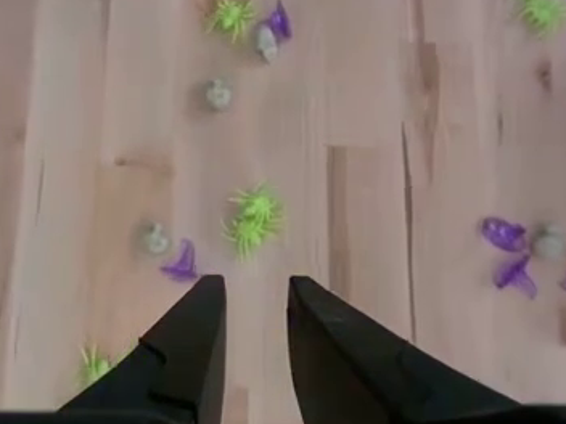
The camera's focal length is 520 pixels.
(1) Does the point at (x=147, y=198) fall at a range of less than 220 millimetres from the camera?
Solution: No
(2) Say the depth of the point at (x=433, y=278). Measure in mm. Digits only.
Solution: 296
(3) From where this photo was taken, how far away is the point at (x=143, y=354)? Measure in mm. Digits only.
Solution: 69
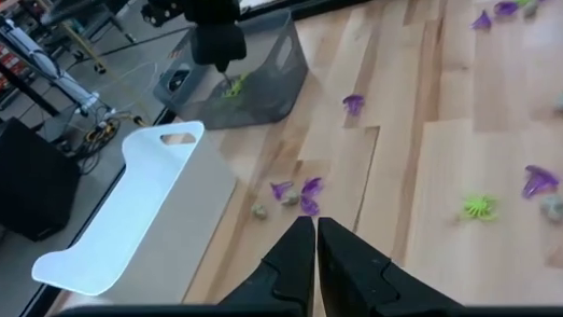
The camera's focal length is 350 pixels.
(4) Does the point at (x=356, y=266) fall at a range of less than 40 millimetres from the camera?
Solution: No
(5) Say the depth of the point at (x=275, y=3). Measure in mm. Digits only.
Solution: 676
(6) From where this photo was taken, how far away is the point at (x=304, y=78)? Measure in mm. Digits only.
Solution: 487
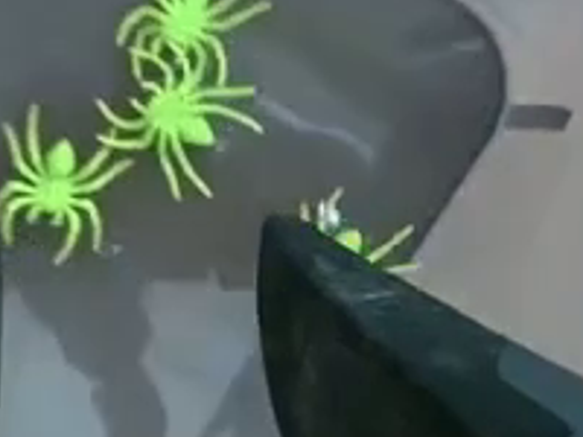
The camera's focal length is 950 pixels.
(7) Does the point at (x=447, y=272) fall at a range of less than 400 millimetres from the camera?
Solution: Yes
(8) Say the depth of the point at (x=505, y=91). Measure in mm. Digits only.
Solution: 224
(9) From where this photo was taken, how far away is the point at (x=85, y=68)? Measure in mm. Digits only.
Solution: 204
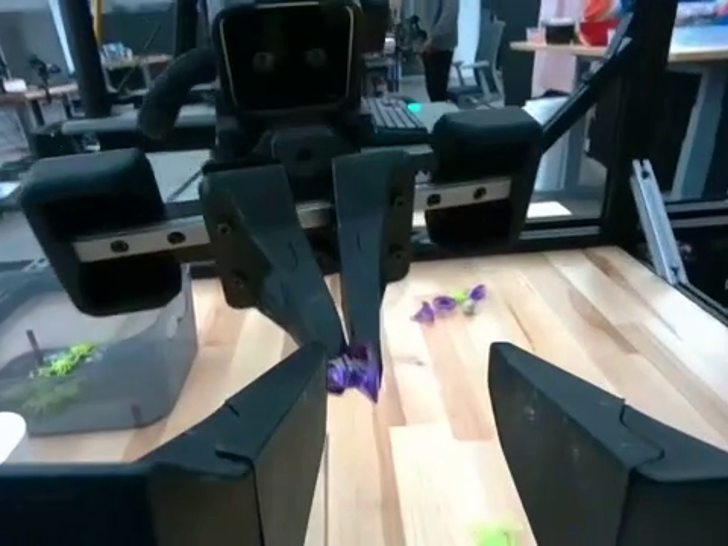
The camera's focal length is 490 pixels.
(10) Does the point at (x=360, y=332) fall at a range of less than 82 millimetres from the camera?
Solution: No
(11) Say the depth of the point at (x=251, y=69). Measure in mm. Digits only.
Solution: 171
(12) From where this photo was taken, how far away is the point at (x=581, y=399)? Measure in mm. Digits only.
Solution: 76
